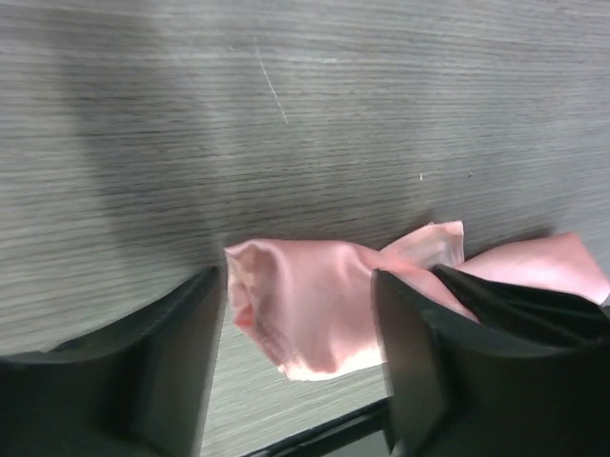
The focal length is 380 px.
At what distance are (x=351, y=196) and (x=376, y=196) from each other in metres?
0.014

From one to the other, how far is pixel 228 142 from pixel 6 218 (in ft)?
0.234

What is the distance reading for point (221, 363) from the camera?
181 mm

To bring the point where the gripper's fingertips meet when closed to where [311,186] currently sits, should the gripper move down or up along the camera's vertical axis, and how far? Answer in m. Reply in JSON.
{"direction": "up", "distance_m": 0.037}

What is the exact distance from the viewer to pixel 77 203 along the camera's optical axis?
11.8 centimetres

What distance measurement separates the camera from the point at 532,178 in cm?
22.2

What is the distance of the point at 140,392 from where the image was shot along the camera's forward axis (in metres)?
0.074

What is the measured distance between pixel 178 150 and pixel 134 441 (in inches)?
3.38

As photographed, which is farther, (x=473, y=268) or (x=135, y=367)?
(x=473, y=268)

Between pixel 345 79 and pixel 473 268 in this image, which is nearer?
pixel 345 79

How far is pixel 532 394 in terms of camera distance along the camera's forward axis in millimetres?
51

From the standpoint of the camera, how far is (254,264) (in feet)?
0.474

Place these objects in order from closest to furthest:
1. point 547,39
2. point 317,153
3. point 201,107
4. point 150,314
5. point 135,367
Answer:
point 135,367 < point 150,314 < point 201,107 < point 317,153 < point 547,39

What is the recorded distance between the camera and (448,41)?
0.150 metres

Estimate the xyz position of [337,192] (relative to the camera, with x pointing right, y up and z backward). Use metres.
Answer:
(0.014, 0.016, -0.162)

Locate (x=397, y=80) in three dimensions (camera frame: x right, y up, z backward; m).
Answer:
(0.037, 0.060, -0.149)

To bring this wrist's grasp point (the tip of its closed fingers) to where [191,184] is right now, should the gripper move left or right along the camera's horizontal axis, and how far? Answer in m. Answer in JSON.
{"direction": "left", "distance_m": 0.037}

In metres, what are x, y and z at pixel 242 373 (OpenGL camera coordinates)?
(-0.033, -0.074, -0.191)

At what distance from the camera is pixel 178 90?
116 millimetres

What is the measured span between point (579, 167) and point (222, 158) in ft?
0.762

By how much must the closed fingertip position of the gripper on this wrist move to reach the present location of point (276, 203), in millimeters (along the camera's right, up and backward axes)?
(-8, 29, -2)

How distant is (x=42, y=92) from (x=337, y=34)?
0.305 feet

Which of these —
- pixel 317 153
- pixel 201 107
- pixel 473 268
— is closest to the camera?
pixel 201 107

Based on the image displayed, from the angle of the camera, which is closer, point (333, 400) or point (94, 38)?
point (94, 38)

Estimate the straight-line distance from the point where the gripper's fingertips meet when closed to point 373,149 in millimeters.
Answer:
62

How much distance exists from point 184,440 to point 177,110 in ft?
0.319

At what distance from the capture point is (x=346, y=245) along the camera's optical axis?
6.39 inches
